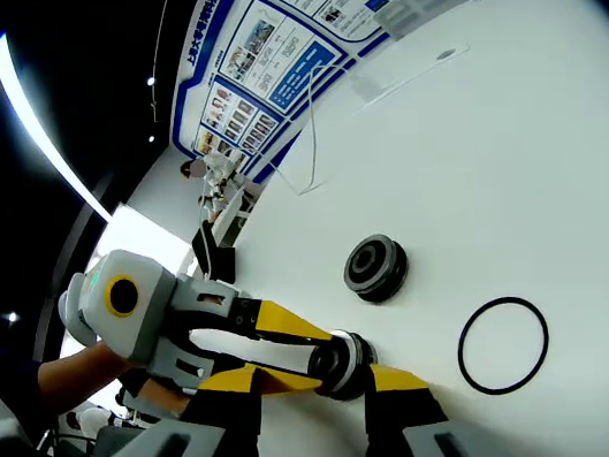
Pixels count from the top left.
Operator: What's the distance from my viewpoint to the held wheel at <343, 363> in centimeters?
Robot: Looking through the camera, the held wheel at <343, 363> is about 11.2 cm away.
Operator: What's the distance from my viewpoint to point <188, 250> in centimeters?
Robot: Looking through the camera, point <188, 250> is about 393.0 cm away.
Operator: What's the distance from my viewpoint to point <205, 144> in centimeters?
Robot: Looking through the camera, point <205, 144> is about 354.8 cm away.
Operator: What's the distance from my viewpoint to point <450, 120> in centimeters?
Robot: Looking through the camera, point <450, 120> is about 18.4 cm away.
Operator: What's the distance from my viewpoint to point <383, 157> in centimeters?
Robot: Looking through the camera, point <383, 157> is about 25.5 cm away.
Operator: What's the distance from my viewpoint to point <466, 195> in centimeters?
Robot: Looking through the camera, point <466, 195> is about 13.1 cm away.
